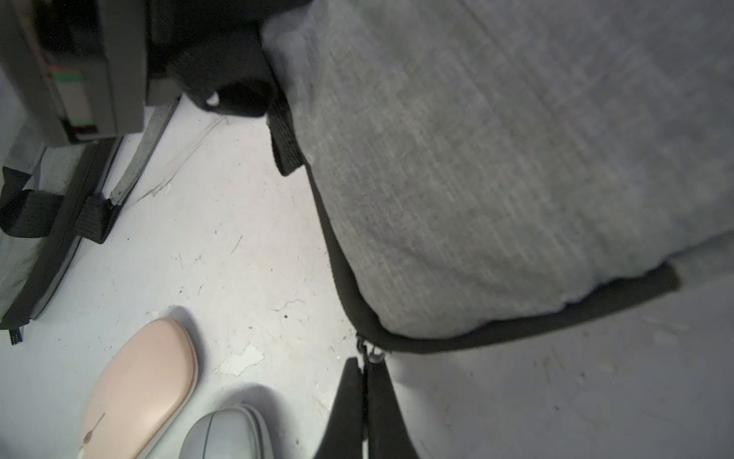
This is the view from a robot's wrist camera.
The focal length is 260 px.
### Guess how far point (x=163, y=279) is from the lens.
0.190 meters.

### How far from point (x=163, y=279) is point (x=315, y=127)?
0.183 meters.

### How far away from the viewer does point (x=106, y=169) sit?
0.248 meters.

### Please report the distance between the lens and point (x=607, y=368).
0.085 meters.

### What's the distance to point (x=371, y=407) from the camera position?
0.071 meters.

### Camera-to-point (x=239, y=238) range?
0.164 meters.

### Using depth, how far is point (x=106, y=169) from point (x=371, y=407)?
0.323 meters.

### I need to know: is point (x=309, y=150) over 0.16 meters from the camera?
No.

